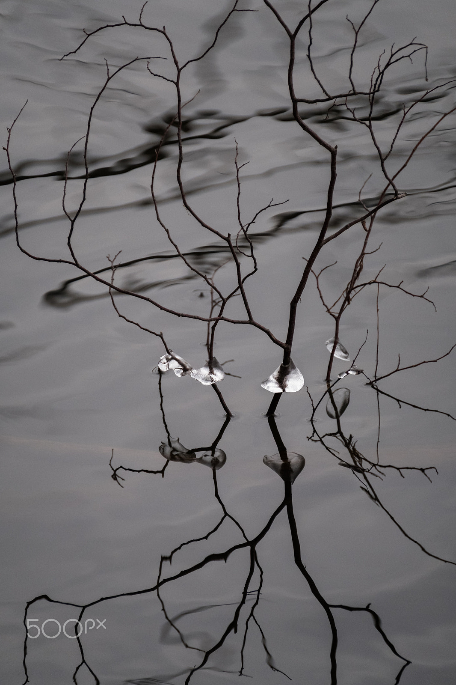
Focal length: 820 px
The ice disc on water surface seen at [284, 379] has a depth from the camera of 44.3 in.
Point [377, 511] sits 40.4 in from the camera.
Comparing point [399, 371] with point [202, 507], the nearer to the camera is point [202, 507].
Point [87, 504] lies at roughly 41.6 in from the camera.
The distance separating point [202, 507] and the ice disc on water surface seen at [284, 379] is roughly 8.3 in.
